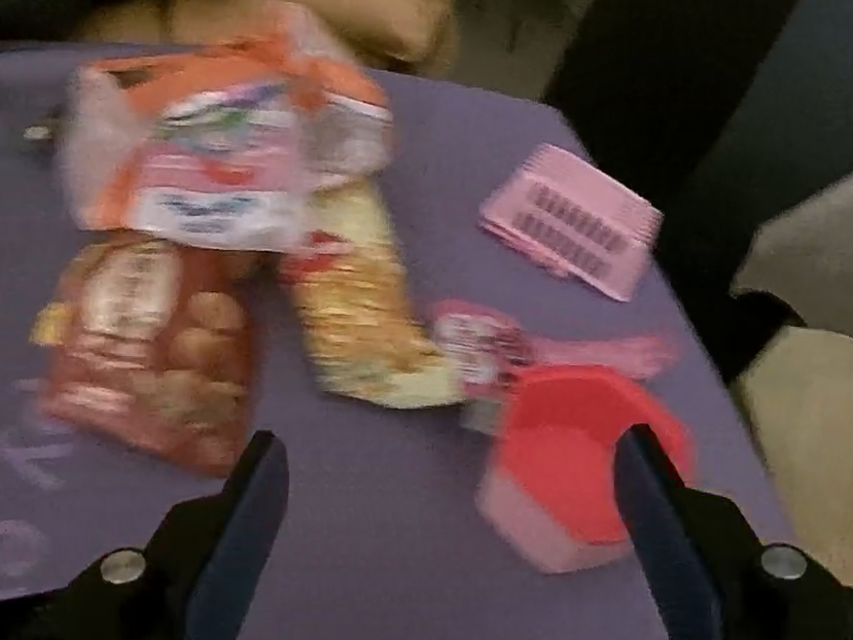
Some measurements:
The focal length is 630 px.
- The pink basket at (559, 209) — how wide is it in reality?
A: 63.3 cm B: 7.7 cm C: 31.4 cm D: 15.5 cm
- B
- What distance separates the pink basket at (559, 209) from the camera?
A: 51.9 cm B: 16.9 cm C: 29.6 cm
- C
